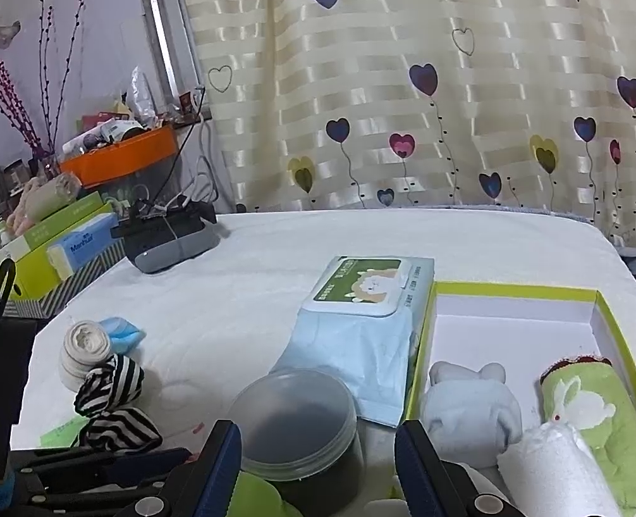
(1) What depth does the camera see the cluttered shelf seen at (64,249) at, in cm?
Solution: ~56.4 centimetres
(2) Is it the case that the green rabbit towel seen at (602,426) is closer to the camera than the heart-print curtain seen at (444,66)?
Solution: yep
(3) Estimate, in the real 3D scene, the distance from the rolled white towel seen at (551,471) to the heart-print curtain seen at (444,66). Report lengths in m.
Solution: ~0.664 metres
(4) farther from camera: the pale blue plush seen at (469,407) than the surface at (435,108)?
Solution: nope
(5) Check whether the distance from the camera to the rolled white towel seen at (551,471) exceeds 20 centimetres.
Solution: nope
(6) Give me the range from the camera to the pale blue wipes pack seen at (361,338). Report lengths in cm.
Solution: ~22.8 centimetres
